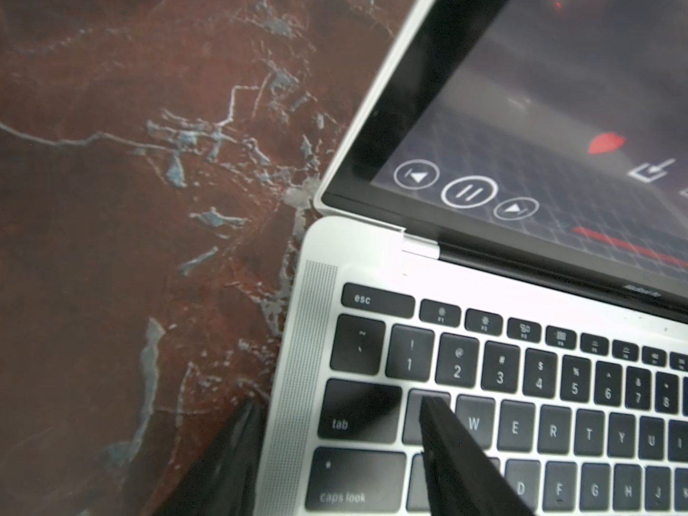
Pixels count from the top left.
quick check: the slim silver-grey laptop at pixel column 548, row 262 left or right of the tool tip Right, that's it.
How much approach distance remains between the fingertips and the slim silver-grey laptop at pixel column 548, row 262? The slim silver-grey laptop at pixel column 548, row 262 is 0.031 m ahead.
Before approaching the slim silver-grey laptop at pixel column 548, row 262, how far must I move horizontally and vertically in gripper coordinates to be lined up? To center the slim silver-grey laptop at pixel column 548, row 262 on the tool axis, the gripper moves 0.072 m right and 0.029 m up.
